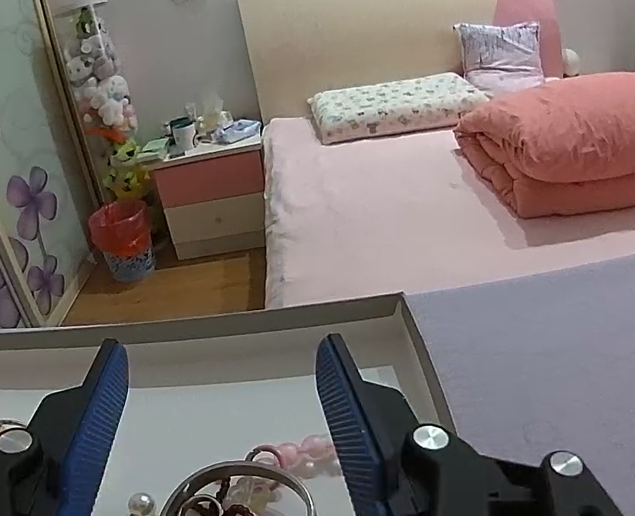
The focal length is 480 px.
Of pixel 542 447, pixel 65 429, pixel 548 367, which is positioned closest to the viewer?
pixel 65 429

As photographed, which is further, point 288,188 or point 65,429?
point 288,188

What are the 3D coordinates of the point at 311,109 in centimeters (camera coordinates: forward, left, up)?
(197.0, 1.4, 62.7)

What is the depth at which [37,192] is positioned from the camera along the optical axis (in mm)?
1602

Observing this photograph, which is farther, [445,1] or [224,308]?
[445,1]

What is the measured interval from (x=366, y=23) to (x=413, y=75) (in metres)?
0.30

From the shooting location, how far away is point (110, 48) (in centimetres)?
171.5

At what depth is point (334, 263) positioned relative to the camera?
1.00 metres

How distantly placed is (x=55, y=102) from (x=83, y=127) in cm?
18.2

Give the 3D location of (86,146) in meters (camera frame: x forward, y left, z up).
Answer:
(1.952, 1.046, 0.512)

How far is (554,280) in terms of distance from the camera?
12.64 inches

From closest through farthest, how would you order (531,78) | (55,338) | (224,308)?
(55,338), (224,308), (531,78)

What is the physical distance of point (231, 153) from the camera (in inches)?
69.91

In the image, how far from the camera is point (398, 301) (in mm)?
280

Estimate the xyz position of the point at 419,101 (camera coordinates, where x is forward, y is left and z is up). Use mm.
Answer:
(1646, -386, 556)

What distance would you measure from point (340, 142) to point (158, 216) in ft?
2.92

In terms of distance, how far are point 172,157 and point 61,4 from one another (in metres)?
0.94

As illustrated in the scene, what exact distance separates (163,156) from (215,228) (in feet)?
1.19

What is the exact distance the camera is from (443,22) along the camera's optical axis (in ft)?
6.10

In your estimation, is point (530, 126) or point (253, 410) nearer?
point (253, 410)

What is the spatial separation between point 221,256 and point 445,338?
5.773 feet

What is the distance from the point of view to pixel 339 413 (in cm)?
9.9

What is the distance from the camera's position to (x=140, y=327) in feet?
0.93
